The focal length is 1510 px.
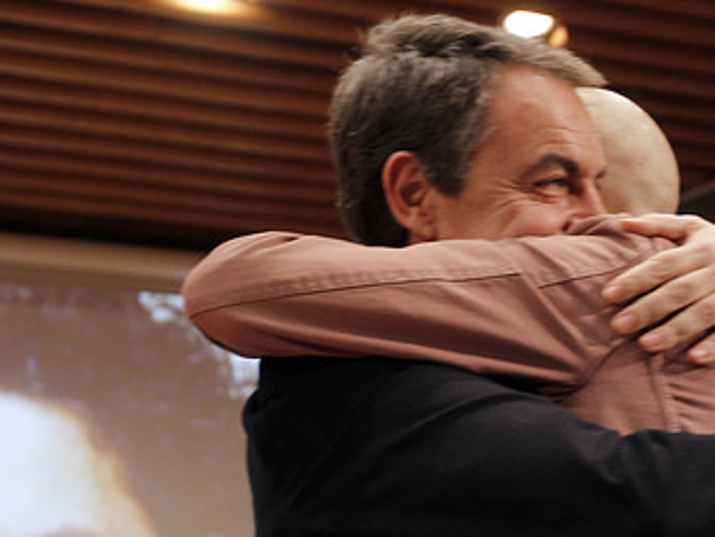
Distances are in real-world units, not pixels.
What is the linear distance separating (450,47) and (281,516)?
592mm

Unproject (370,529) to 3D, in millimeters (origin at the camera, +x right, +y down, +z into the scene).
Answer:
(11, 219, 1265)

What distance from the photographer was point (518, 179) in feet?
5.25

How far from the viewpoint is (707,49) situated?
17.9 ft

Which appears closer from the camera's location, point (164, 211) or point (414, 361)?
point (414, 361)

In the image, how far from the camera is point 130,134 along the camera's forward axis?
577 cm

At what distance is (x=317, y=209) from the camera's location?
6422 millimetres

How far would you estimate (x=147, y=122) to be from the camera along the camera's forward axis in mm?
5709

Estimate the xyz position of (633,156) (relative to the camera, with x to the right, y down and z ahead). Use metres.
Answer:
(0.33, -0.14, 1.83)

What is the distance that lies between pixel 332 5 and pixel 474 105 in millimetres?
3552

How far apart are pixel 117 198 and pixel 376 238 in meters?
4.70

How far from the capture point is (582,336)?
4.35 feet

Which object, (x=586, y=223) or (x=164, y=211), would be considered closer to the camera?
(x=586, y=223)

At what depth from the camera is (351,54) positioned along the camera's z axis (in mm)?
5341

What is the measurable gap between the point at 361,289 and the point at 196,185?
193 inches

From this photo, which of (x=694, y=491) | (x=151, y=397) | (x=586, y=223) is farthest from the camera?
(x=151, y=397)

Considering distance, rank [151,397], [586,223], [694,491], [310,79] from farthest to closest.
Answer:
[151,397] > [310,79] > [586,223] > [694,491]

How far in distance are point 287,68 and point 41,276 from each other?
1.69 metres

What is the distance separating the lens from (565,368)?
4.32 ft

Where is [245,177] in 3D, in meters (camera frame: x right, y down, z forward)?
(-0.46, -0.37, 6.20)

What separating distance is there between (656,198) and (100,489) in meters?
4.84

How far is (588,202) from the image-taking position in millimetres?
1622

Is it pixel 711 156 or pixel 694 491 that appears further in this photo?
pixel 711 156
